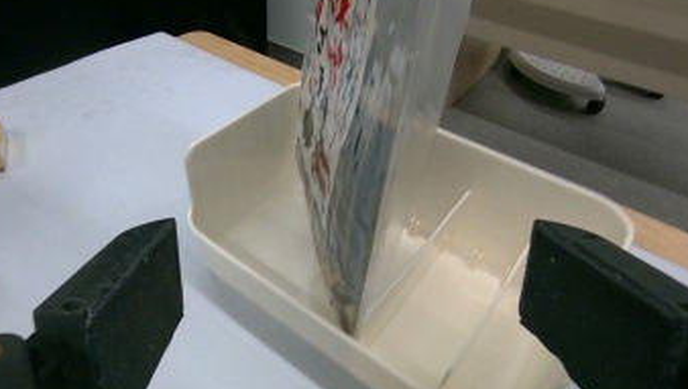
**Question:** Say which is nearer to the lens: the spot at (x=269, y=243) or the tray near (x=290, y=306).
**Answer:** It's the tray near (x=290, y=306).

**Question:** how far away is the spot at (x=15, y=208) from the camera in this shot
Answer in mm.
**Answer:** That's 337 millimetres.

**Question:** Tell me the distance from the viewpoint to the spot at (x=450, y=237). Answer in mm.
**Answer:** It's roughly 327 millimetres from the lens.

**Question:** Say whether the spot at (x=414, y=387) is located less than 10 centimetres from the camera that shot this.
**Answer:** No.

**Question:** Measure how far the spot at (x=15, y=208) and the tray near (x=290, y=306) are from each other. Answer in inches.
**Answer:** Close to 10.2 inches.

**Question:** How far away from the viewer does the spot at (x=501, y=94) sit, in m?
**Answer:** Looks like 1.765 metres.

